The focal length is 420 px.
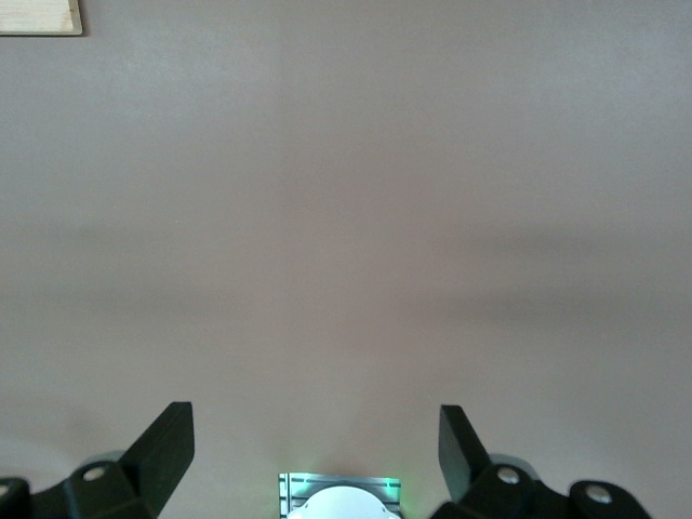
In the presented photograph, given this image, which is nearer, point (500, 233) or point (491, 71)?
point (491, 71)

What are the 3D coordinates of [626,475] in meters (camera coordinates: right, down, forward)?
(0.428, 0.330, 0.638)

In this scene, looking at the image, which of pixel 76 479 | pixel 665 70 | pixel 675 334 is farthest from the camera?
pixel 675 334

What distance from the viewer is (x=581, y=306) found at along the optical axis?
558mm

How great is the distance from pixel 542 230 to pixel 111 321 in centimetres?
60.3

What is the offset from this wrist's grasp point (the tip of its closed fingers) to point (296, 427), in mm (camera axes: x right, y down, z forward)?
(-69, 195, 474)

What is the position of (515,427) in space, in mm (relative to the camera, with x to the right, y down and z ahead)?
(249, 249, 621)

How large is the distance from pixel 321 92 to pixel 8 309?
0.542 meters

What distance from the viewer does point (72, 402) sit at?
2.105ft

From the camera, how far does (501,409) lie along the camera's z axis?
612 millimetres

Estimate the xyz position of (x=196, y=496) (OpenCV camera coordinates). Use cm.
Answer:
(-25.4, 39.2, 69.0)

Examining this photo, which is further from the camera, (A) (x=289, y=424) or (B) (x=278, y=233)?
(A) (x=289, y=424)

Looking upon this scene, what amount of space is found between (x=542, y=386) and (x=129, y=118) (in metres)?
0.659

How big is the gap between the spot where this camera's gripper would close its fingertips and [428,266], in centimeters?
40.7

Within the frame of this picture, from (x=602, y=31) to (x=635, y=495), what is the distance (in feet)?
2.200

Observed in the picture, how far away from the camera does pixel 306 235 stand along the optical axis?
1.787 feet

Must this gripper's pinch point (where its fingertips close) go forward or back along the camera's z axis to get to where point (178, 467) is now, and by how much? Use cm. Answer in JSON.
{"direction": "back", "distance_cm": 2.7}

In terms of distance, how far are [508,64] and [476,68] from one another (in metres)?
0.037

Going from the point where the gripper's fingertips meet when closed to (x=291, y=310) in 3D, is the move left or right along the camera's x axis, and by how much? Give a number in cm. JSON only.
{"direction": "left", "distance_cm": 6.8}

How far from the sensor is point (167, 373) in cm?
61.9

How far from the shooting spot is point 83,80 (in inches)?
19.65

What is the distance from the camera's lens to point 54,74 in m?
0.498

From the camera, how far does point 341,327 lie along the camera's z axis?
1.912 feet

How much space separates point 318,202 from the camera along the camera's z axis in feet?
1.743

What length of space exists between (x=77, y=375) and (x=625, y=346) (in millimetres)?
797

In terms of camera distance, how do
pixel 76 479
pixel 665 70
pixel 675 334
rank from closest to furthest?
1. pixel 76 479
2. pixel 665 70
3. pixel 675 334

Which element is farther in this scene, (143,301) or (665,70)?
(143,301)
